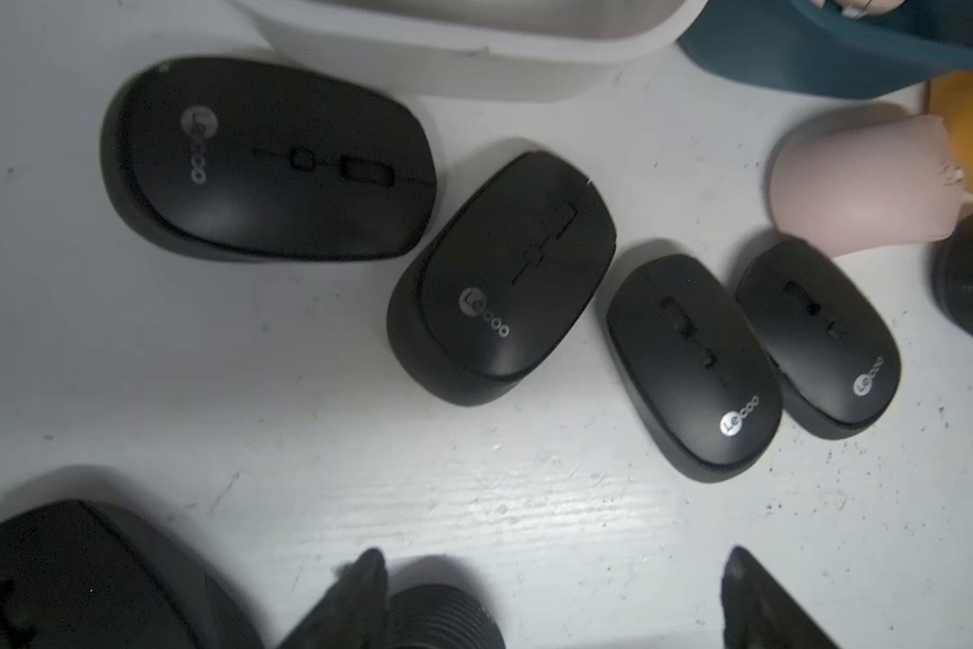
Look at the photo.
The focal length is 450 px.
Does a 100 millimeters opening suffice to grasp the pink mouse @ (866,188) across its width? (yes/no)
yes
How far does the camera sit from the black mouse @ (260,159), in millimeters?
approximately 135 millimeters
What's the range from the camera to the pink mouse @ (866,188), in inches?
approximately 7.9 inches
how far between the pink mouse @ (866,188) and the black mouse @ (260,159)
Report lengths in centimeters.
approximately 23.6 centimeters
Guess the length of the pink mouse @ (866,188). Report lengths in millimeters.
approximately 91 millimeters
